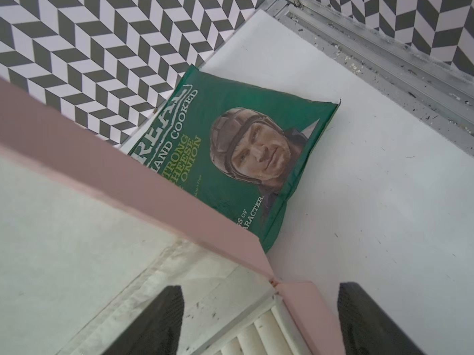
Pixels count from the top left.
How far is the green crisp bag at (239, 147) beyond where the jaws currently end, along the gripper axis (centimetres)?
Approximately 16.3 cm.
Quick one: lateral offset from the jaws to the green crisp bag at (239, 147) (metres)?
Something like 0.010 m left.
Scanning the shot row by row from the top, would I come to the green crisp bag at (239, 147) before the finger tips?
Yes.
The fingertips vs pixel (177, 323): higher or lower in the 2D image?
In the 2D image, the fingertips appear higher than pixel (177, 323).
